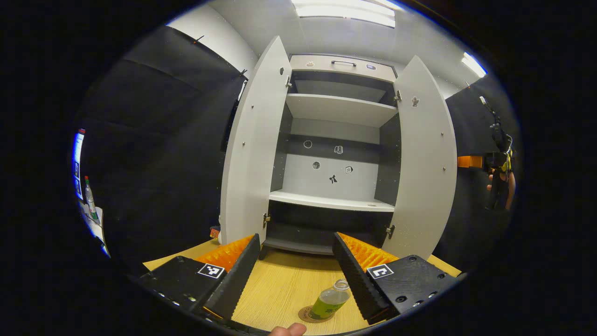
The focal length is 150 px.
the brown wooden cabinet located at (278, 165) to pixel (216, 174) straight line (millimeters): Not in frame.
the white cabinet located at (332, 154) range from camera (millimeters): 721
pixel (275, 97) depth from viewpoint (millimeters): 401
